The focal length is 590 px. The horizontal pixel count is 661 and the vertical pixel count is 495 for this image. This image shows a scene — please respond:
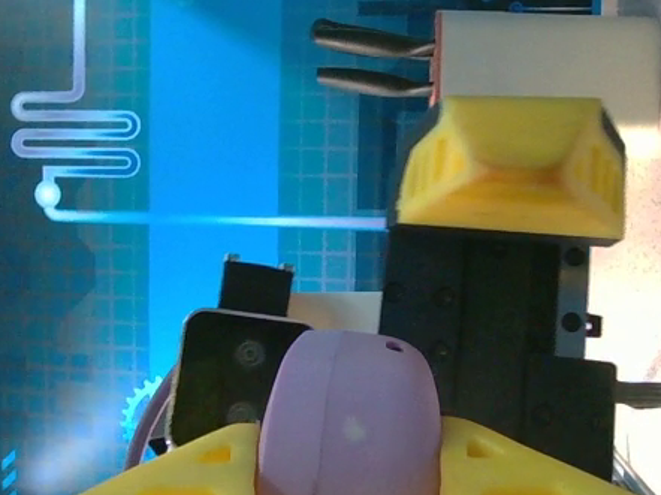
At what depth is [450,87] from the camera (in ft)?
1.751

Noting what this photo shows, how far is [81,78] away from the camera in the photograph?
84.8 centimetres

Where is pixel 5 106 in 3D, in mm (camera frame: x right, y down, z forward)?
(-481, -208, 864)

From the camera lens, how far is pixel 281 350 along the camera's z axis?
0.571 ft

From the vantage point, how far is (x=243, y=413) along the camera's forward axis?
16.9 centimetres

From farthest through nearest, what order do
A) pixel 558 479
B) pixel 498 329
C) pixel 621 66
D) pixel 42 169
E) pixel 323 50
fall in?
pixel 42 169 → pixel 323 50 → pixel 621 66 → pixel 498 329 → pixel 558 479

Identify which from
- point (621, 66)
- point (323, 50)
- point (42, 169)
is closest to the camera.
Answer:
point (621, 66)

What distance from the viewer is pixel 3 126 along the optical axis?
2.841 feet

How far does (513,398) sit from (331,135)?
0.677 metres

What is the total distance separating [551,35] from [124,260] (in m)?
0.638

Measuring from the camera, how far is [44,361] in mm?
886

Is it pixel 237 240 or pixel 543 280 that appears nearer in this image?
pixel 543 280

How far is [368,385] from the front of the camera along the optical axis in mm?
82

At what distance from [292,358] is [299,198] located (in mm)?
739

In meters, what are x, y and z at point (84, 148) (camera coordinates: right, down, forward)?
(-0.358, -0.144, 0.854)

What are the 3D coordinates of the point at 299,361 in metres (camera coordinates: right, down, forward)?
(-0.005, 0.017, 0.087)

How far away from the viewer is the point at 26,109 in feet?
2.823

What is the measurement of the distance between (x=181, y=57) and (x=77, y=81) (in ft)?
0.528

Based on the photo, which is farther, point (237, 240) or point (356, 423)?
point (237, 240)

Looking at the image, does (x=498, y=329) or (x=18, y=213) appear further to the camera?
(x=18, y=213)

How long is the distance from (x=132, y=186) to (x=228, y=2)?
29.5cm

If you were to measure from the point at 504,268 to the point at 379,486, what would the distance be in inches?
4.60

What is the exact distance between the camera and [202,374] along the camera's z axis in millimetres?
169
